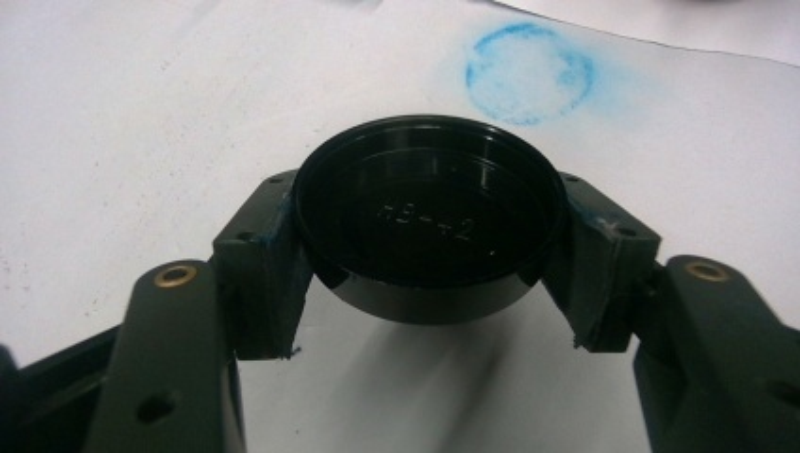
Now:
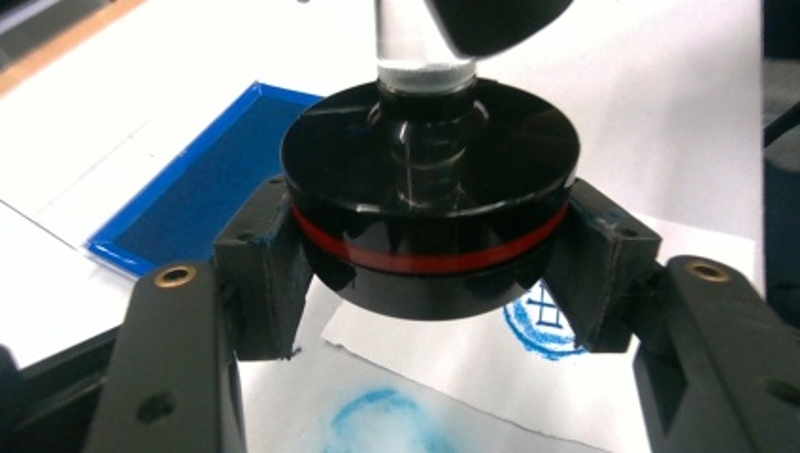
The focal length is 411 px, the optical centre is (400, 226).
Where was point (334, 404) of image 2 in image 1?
[475, 35]
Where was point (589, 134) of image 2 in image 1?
out of view
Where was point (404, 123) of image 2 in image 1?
moved
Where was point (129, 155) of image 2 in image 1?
out of view
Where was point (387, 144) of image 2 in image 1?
moved
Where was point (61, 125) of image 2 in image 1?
out of view
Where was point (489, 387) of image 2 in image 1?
[631, 17]
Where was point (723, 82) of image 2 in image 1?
out of view
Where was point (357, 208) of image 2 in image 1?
moved
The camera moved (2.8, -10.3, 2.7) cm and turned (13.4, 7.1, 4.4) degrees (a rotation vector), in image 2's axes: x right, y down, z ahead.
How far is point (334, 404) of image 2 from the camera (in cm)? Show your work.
In image 1: (475, 35)
Lens distortion: small
With the camera's turn undone = (475, 35) rotated by (-13.4, -7.1, -4.4) degrees = (409, 141)
Disparity in y = 141 - 404 = -263 px
Pixels from centre = 141 - 226 = -85 px
Depth = (focal length × move down - pixels from centre × move ahead) / disparity = (411 × (-10.3) - (-85) × 2.7) / (-263) = (-4233.3 - (-229.5)) / (-263) = -4003.8 / (-263) = 15.2 cm
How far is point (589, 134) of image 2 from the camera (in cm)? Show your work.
In image 1: out of view, so can't triangulate
Depth ≈ 21.4 cm
